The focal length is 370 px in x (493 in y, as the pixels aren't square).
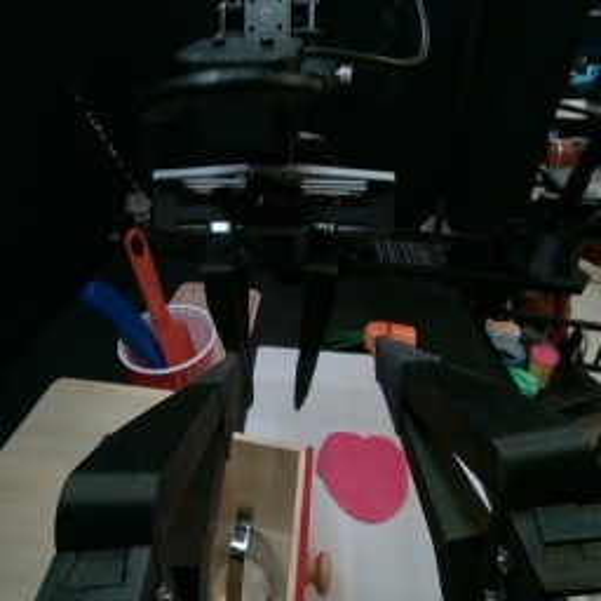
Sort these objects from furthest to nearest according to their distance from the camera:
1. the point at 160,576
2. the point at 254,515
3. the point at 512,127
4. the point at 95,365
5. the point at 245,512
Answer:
the point at 512,127 → the point at 95,365 → the point at 254,515 → the point at 245,512 → the point at 160,576

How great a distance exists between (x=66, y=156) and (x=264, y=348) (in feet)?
1.430

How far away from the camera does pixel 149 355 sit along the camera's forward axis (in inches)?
14.45

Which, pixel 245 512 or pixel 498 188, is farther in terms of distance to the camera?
pixel 498 188

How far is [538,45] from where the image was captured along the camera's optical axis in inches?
33.46

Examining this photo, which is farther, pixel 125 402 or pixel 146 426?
pixel 125 402

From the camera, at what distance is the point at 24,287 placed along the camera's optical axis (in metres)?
0.544

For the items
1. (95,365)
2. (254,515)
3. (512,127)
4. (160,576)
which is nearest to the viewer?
(160,576)

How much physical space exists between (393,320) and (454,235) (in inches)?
17.26

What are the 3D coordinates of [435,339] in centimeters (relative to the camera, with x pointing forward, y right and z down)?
(63.1, 23.2, 5.0)

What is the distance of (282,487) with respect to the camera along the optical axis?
1.059 feet

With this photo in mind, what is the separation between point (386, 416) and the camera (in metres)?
0.481

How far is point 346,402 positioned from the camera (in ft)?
1.625

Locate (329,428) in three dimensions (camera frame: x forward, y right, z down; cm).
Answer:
(45.9, 3.6, 12.0)

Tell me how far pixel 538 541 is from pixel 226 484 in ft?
0.964

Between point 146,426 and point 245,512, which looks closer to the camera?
point 146,426

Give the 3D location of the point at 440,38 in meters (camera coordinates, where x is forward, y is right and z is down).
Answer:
(0.848, 0.325, -0.459)

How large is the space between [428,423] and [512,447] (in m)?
0.031

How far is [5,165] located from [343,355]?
52.8 cm

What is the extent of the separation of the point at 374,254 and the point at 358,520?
59.2 centimetres

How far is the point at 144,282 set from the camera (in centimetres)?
38.3

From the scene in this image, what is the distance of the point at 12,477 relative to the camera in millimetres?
243

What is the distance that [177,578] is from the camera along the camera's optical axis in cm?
9.7
